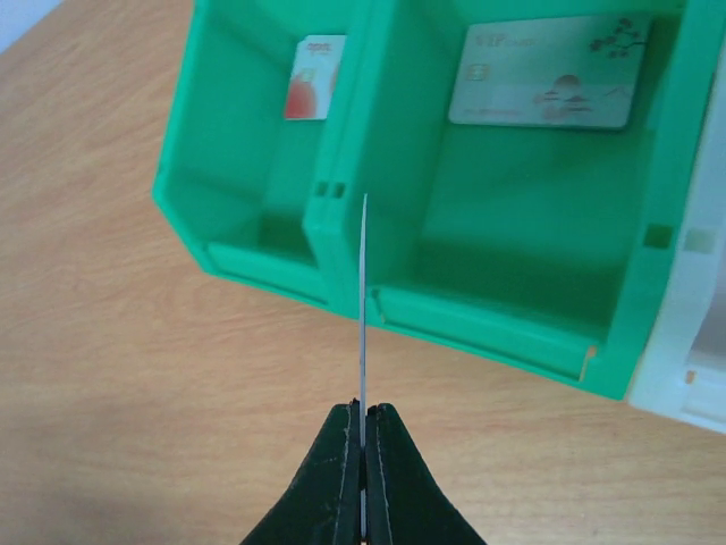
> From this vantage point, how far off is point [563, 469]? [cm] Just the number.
20.3
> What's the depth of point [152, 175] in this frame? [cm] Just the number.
37.6
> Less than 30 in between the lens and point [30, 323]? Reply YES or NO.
YES.
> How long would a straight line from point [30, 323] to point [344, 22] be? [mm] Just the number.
430
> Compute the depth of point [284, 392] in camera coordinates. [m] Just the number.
0.286
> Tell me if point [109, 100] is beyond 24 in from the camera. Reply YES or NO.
NO.
